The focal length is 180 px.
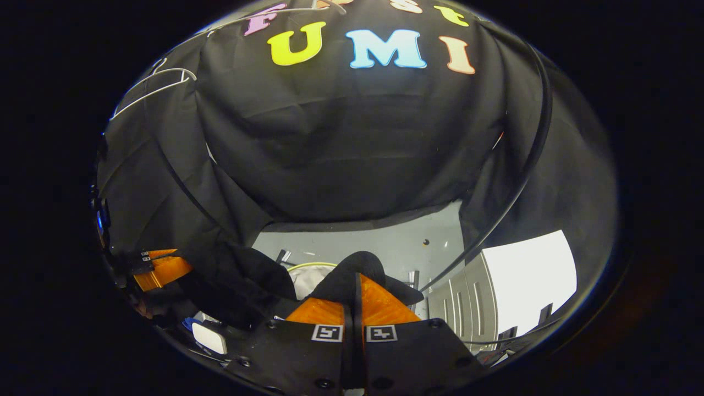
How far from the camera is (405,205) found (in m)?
1.15

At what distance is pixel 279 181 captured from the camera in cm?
95.7

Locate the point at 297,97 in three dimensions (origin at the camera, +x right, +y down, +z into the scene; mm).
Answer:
(-256, -547, 646)

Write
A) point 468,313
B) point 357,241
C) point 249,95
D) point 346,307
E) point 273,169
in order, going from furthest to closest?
1. point 357,241
2. point 273,169
3. point 249,95
4. point 468,313
5. point 346,307

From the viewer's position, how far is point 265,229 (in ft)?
3.91

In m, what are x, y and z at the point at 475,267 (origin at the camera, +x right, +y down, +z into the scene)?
(0.345, 0.208, 0.379)

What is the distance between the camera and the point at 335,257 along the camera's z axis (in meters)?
1.00

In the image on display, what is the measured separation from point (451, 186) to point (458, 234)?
1.227ft

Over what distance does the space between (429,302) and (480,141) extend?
1.01 metres

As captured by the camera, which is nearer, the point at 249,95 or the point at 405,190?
the point at 249,95

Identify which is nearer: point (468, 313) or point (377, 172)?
point (468, 313)

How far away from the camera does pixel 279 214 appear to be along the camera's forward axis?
45.14 inches

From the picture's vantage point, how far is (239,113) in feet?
2.15

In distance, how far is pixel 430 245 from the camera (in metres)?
1.00

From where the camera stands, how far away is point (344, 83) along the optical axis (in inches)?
23.92

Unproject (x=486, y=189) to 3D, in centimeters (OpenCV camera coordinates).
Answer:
(87.5, -9.4, 91.7)

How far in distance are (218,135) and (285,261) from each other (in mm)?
936

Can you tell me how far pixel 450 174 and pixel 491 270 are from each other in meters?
0.80

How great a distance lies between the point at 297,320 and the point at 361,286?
56 mm

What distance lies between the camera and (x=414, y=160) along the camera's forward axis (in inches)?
34.64

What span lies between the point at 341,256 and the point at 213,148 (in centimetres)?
106.5

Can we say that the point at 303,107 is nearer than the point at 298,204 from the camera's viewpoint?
Yes

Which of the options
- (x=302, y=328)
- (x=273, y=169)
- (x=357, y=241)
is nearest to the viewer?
(x=302, y=328)
